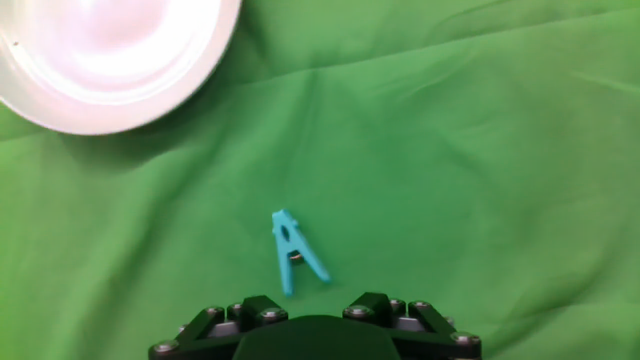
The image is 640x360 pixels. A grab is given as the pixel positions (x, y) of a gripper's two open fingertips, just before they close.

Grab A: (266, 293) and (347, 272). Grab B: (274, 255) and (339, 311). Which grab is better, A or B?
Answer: A

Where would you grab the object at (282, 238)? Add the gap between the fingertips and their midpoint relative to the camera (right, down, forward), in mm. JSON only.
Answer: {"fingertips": [[263, 255], [333, 244]], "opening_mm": 47, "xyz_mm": [-16, 49, 300]}

